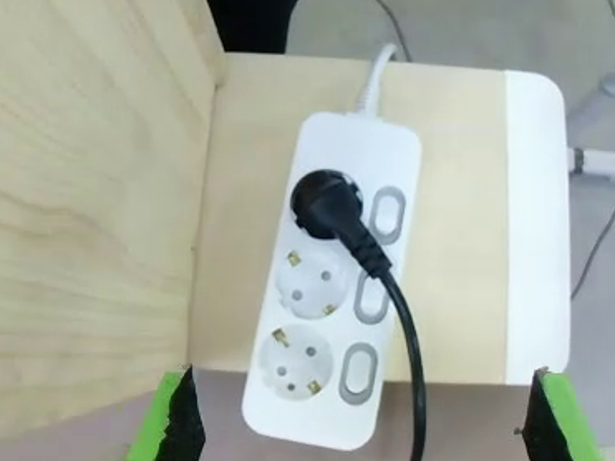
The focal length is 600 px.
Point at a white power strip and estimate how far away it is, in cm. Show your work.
Position in the image: (327, 319)
Edges: (303, 441), (366, 117)
Size in pixels = sqrt((366 - 303)**2 + (441 - 117)**2) = 330 px
Real size ~ 17.4 cm
Depth = focal length * real size / size in pixels = 600 * 17.4 / 330 = 31.6 cm
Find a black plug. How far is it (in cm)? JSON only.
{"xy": [327, 199], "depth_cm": 29.3}
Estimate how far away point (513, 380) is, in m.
0.338
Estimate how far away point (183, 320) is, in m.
0.324
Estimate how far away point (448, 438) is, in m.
0.382
